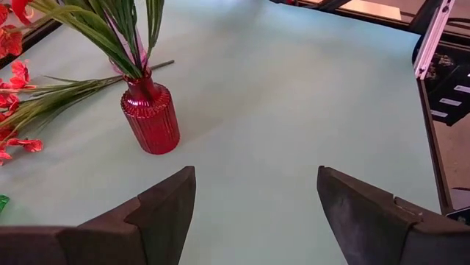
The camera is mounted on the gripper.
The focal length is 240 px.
Please report the distance between the lens and the red vase. Measure in cm. A rough figure will do. -> approximately 27 centimeters
the red vase broader than 8 centimeters -> no
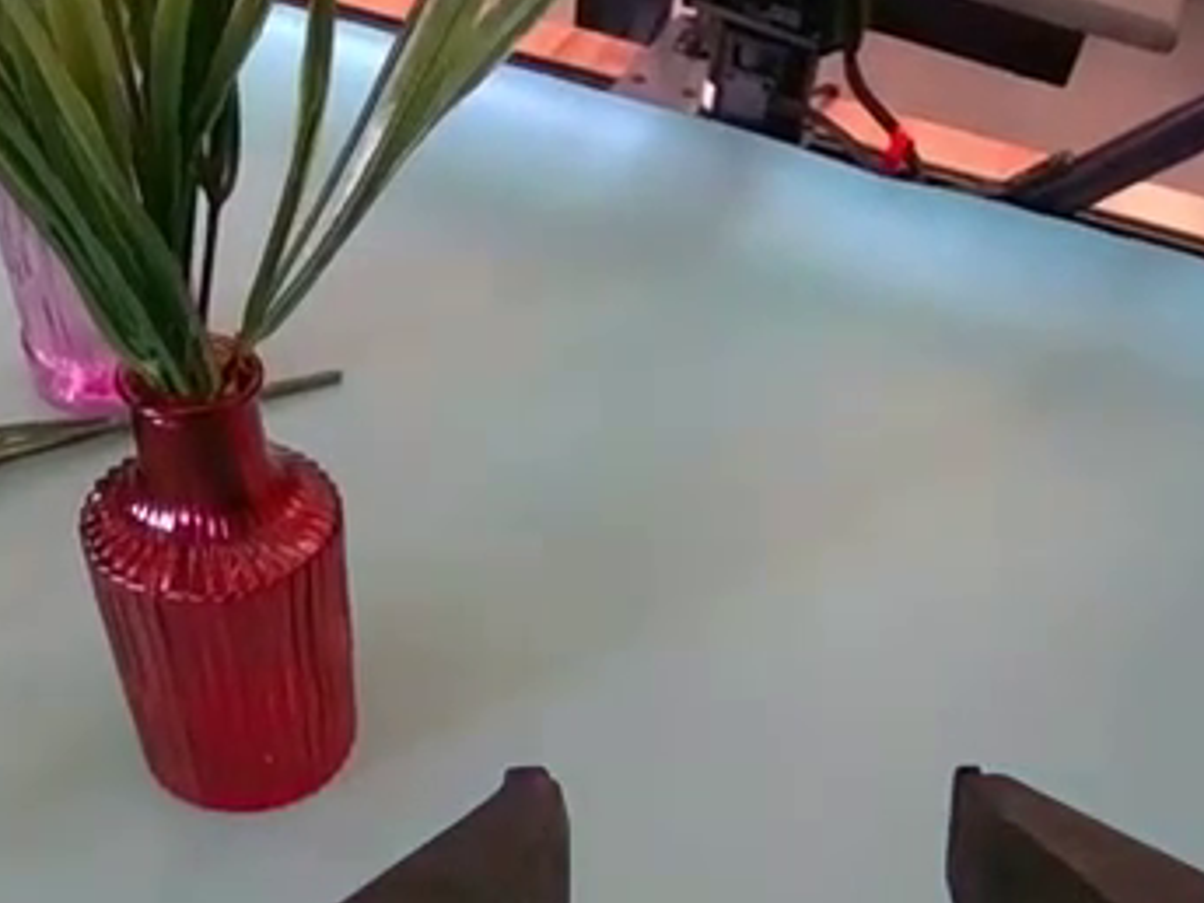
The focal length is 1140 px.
Please report the distance between the lens and the red vase at column 215, row 516. Measure in cm. A rough figure will do. -> approximately 25 centimeters
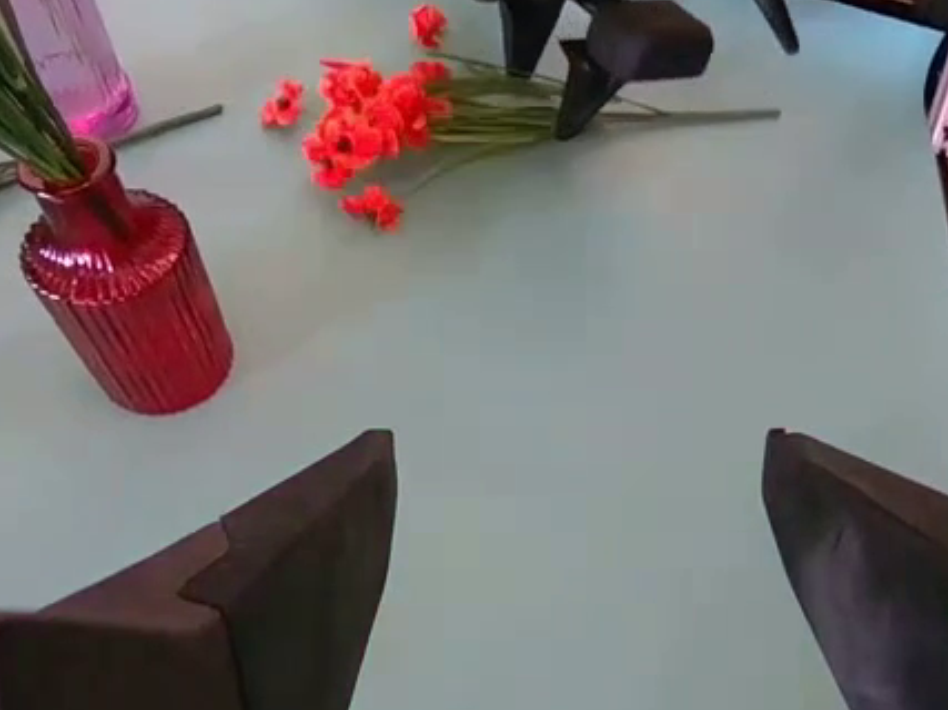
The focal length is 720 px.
Please report the distance between the lens and the red vase. Measure in cm. A rough figure will do. -> approximately 26 centimeters
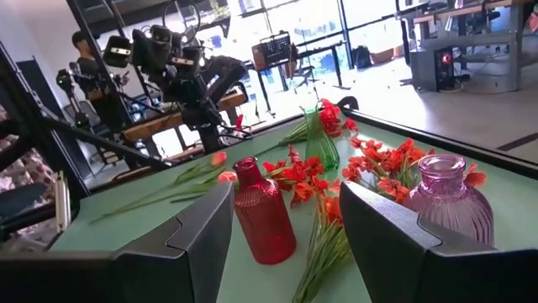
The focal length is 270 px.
Please report the distance between the lens and the red vase. Measure in cm. A rough figure will do. -> approximately 30 centimeters
